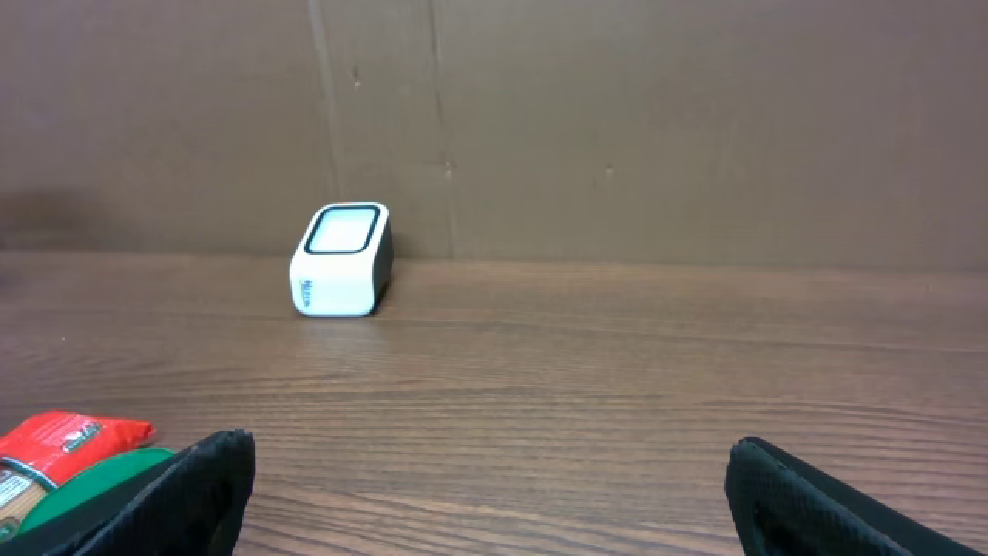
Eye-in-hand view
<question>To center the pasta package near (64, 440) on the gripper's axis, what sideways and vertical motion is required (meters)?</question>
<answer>Left by 0.278 m / down by 0.160 m</answer>
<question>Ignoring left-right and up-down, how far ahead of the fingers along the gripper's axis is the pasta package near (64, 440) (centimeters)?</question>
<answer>17.5 cm</answer>
